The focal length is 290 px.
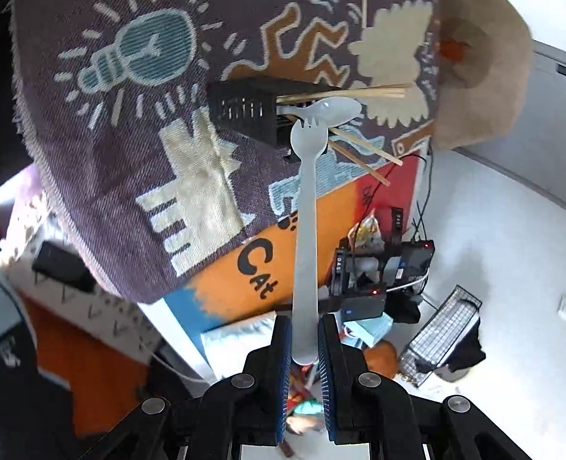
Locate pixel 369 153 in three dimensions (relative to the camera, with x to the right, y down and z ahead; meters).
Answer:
(0.149, -0.135, 0.482)

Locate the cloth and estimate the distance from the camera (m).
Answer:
[155, 41], 0.217 m

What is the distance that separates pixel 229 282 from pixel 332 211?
0.706 ft

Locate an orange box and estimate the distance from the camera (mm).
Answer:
(260,265), 464 mm

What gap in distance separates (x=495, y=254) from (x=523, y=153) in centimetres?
84.2

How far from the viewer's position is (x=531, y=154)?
3.863ft

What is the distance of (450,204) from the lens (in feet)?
3.907

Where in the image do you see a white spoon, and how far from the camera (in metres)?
[335, 106], 0.226 metres

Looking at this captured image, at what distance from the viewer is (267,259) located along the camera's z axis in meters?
0.469

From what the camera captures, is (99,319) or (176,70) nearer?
(176,70)

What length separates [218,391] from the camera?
0.217 feet

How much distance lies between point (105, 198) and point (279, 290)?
34.9 centimetres

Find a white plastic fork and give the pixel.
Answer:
[307,207]

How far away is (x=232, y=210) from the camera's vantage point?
1.205 feet

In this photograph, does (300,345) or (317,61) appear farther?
(317,61)

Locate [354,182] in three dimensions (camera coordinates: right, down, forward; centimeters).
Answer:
(12.8, -8.6, 50.8)

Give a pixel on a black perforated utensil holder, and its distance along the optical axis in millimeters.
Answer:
(246,111), 233 millimeters

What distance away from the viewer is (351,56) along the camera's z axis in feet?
1.169

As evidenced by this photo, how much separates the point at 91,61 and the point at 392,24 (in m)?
0.426

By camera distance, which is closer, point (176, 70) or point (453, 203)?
point (176, 70)

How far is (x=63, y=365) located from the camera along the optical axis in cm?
45.5

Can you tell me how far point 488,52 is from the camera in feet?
1.638
